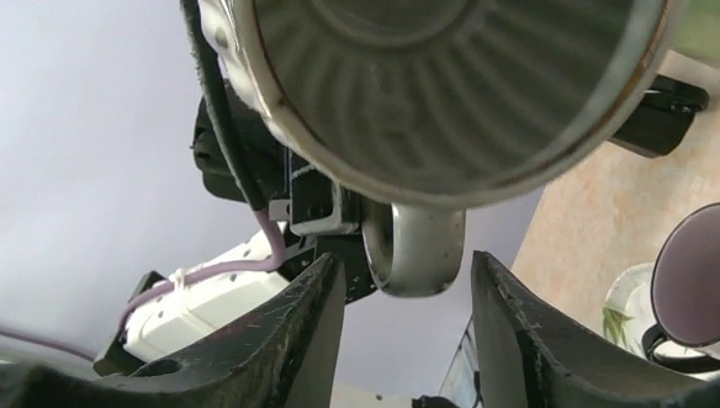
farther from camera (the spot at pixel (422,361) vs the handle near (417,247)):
The spot at pixel (422,361)
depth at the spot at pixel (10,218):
80 cm
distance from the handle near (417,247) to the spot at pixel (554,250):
60 cm
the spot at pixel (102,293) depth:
84 cm
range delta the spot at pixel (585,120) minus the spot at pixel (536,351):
3 cm
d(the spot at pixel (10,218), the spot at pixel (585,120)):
88 cm
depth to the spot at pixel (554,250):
68 cm
